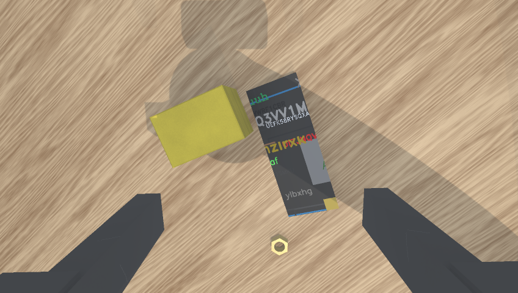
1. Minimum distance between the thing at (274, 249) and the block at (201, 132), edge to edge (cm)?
About 10.9 cm.
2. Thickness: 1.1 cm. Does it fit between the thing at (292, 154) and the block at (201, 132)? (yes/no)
No.
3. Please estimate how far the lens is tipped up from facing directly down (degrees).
About 10 degrees.
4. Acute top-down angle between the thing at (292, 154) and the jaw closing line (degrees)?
About 73 degrees.
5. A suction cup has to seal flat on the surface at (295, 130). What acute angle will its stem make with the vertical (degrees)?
About 15 degrees.
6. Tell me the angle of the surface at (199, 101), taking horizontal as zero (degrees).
About 0 degrees.
